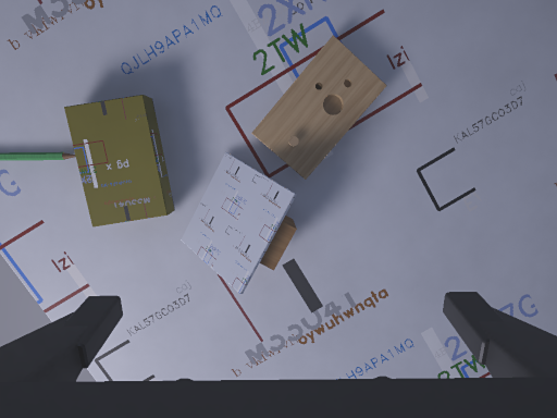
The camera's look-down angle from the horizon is 81 degrees.
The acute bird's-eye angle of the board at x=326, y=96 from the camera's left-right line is 49 degrees.
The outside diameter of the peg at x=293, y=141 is 0.009 m.
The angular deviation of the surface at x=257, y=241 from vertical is 49 degrees.
